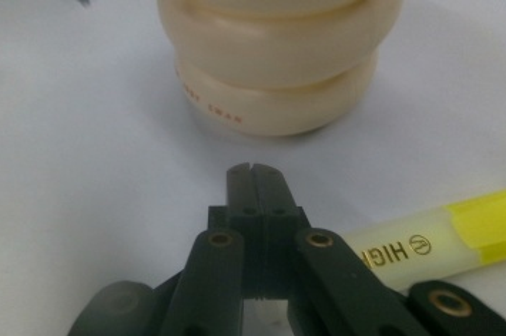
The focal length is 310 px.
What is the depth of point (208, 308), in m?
0.051
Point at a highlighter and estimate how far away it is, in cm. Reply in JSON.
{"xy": [436, 247], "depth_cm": 11.0}
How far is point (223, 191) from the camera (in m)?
0.144
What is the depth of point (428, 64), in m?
0.170
